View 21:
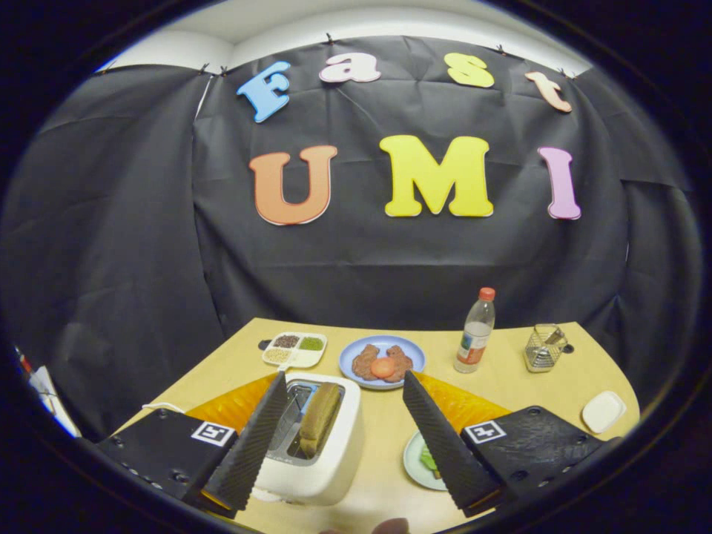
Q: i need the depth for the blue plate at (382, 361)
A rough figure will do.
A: 20 inches.
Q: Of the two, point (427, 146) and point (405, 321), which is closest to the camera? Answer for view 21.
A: Point (427, 146).
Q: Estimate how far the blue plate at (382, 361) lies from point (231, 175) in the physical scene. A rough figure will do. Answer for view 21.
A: 34 inches.
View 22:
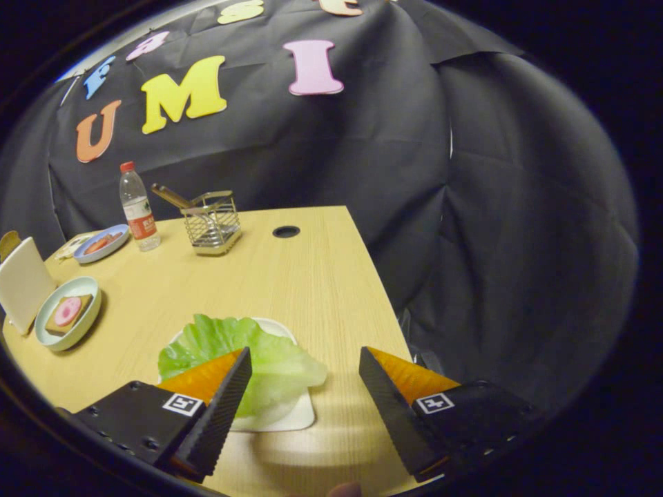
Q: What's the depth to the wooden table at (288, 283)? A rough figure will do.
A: 12 inches.
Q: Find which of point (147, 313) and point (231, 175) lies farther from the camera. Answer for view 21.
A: Point (231, 175).
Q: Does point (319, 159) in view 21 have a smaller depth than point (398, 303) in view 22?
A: Yes.
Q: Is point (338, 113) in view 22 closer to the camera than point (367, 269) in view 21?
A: Yes.
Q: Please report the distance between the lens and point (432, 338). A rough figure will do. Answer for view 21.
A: 25 inches.
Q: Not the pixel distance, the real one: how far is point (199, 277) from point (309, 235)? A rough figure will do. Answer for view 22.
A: 9 inches.
